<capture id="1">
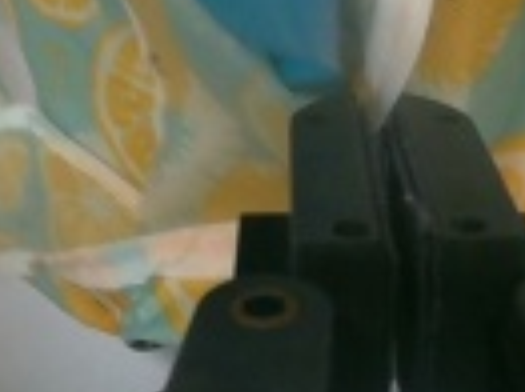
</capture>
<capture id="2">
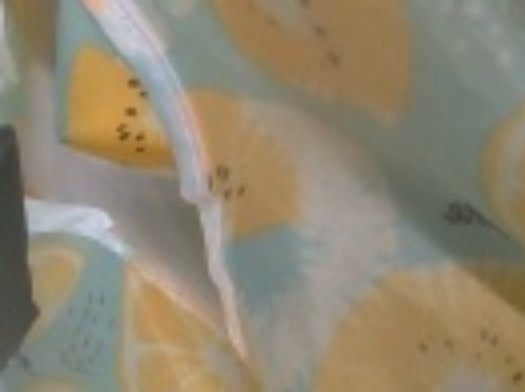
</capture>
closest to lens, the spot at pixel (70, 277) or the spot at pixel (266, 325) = the spot at pixel (266, 325)
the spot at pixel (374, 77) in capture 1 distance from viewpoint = 12.6 centimetres
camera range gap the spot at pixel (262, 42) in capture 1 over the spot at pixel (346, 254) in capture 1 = 4.8 centimetres
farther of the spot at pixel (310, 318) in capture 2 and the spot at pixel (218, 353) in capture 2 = the spot at pixel (218, 353) in capture 2
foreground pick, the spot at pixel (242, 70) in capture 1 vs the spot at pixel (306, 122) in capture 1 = the spot at pixel (306, 122) in capture 1
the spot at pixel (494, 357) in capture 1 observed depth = 8.0 centimetres
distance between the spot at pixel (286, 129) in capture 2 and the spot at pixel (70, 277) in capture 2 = 8.6 centimetres
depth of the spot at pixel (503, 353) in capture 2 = 9.5 centimetres
